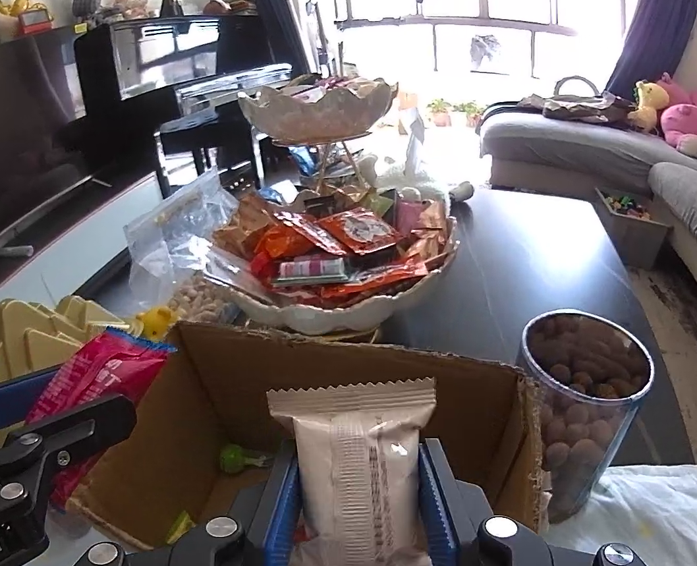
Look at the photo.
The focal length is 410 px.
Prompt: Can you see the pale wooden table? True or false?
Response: False

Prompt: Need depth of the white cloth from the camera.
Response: 21.6 cm, roughly.

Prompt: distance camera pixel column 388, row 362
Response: Maybe 22.2 cm.

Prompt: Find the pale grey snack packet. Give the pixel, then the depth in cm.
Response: column 354, row 480, 8.7 cm

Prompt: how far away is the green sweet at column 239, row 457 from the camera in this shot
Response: Its depth is about 30.5 cm.

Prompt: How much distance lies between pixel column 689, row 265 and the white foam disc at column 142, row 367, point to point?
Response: There isn't a white foam disc in this view.

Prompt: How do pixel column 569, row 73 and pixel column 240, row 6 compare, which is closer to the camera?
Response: Going with pixel column 240, row 6.

